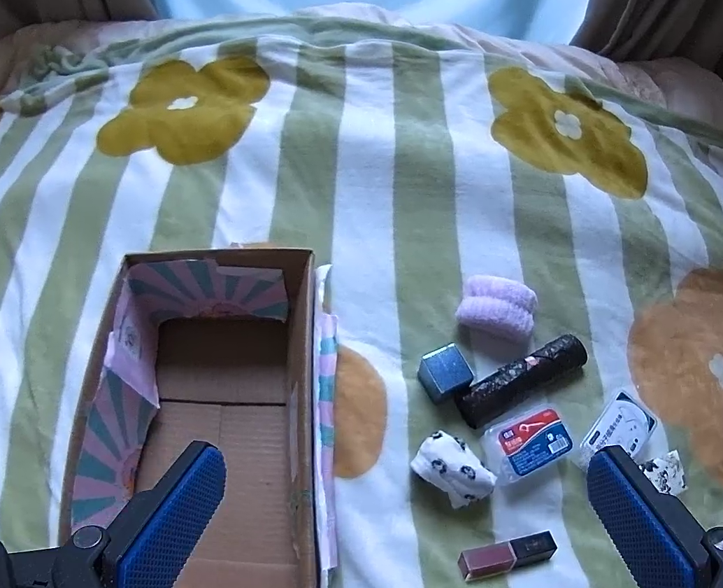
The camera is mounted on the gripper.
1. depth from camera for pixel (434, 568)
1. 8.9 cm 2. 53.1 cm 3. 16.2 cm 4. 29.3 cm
4
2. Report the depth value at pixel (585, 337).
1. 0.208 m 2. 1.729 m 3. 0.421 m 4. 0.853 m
3
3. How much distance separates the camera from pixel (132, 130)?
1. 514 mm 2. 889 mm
1
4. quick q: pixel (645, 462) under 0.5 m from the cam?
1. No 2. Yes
2
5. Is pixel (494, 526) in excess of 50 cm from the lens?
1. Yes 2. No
2
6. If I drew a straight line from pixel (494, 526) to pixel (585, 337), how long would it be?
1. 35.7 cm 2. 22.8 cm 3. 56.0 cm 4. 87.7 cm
2
